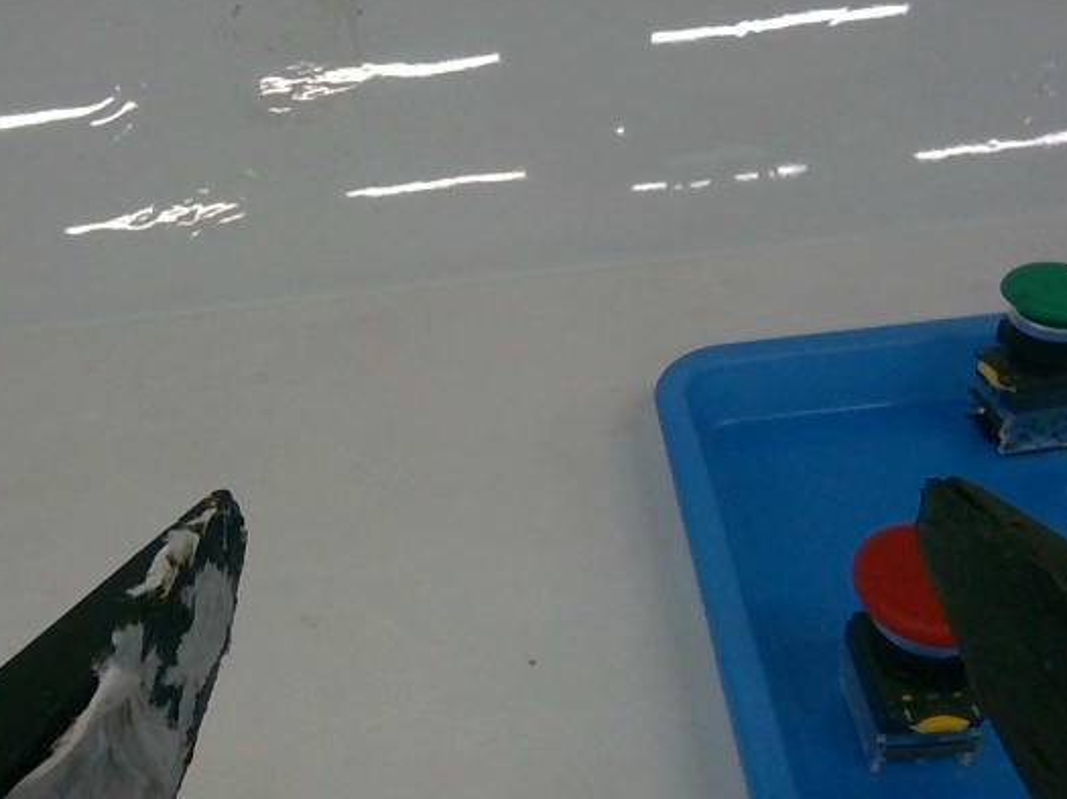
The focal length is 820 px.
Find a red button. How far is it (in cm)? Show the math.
Position in the image: (905, 588)
Opposite edges: (876, 531), (916, 650)
Apparent size = sqrt((916 - 876)^2 + (650 - 531)^2) = 126 px
Physical size: about 3.3 cm
Depth = focal length * physical size / apparent size = 820 * 3.3 / 126 = 21.5 cm
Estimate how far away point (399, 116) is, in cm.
51.9
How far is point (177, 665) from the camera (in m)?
0.08
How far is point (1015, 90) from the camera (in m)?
0.50
